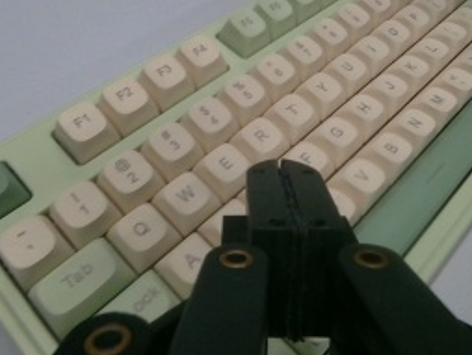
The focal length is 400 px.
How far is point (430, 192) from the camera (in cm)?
14.5
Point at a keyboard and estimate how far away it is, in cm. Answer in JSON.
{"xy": [387, 73], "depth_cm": 17.9}
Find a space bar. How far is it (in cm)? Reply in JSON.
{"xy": [396, 222], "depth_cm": 13.8}
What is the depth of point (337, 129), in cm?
15.6
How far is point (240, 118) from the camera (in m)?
0.157
